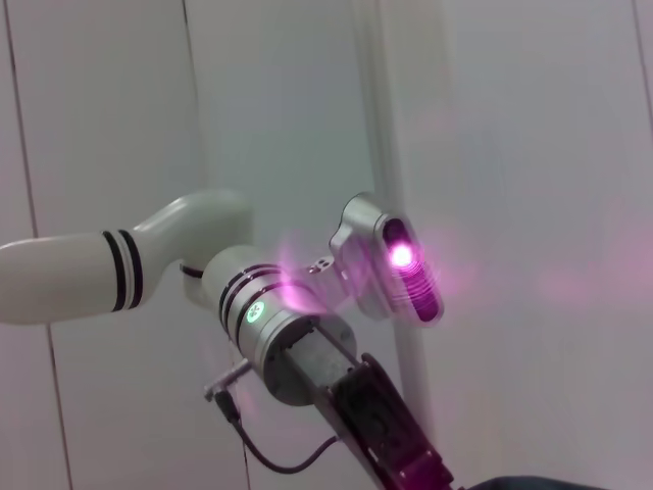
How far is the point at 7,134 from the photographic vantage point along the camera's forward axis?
1.318m

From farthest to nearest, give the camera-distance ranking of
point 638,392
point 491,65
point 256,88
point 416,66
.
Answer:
point 256,88 → point 416,66 → point 491,65 → point 638,392

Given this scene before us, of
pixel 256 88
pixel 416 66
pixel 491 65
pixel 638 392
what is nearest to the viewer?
pixel 638 392

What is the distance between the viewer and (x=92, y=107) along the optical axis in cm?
133.5

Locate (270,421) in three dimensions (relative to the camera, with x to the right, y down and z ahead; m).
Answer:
(-0.139, 0.386, 1.374)

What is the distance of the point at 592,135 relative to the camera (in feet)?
1.942

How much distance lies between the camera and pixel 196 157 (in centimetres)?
134.2

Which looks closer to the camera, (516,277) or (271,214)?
(516,277)

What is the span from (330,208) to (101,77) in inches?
22.27

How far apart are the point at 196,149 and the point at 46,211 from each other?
34.7 cm

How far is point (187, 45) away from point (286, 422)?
0.846 metres

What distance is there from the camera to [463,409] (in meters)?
0.971

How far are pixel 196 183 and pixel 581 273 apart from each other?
913mm

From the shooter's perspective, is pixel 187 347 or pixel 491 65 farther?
pixel 187 347

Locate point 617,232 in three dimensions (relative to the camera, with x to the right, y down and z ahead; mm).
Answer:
(263, -14, 576)

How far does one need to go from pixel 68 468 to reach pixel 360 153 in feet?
3.013

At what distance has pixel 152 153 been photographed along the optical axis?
1.344 metres

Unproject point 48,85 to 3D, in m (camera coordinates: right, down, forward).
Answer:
(-0.605, -0.343, 1.324)

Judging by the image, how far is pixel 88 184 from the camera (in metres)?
1.342

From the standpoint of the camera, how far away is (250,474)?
137.3cm

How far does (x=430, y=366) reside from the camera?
1.097 m

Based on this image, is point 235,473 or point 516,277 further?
point 235,473

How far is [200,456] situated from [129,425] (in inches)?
6.70
